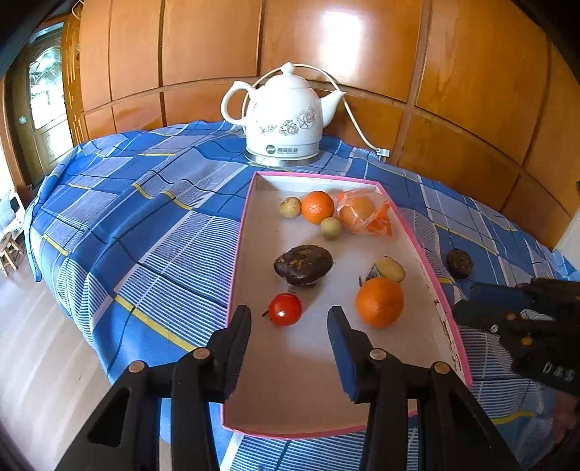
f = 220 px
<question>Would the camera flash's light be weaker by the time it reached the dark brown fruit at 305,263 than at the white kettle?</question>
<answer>no</answer>
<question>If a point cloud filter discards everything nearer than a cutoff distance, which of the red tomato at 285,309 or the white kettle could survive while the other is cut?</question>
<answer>the white kettle</answer>
